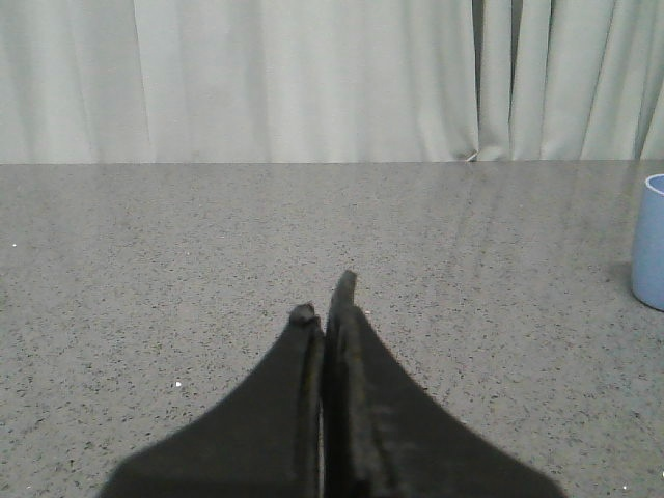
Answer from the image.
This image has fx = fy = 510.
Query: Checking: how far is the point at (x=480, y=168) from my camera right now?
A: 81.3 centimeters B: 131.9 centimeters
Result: A: 81.3 centimeters
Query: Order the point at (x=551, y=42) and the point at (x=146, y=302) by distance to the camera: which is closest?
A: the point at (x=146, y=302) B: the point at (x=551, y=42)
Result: A: the point at (x=146, y=302)
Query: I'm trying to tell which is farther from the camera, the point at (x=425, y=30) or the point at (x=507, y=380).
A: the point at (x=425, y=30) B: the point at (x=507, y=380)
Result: A: the point at (x=425, y=30)
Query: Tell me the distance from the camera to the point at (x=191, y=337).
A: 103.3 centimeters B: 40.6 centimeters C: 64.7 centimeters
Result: B: 40.6 centimeters
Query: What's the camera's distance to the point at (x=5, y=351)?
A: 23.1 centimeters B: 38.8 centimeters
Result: B: 38.8 centimeters
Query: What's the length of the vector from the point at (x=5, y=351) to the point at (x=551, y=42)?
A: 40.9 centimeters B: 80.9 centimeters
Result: B: 80.9 centimeters
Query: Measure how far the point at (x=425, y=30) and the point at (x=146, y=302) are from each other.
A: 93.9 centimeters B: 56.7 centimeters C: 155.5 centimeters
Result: B: 56.7 centimeters
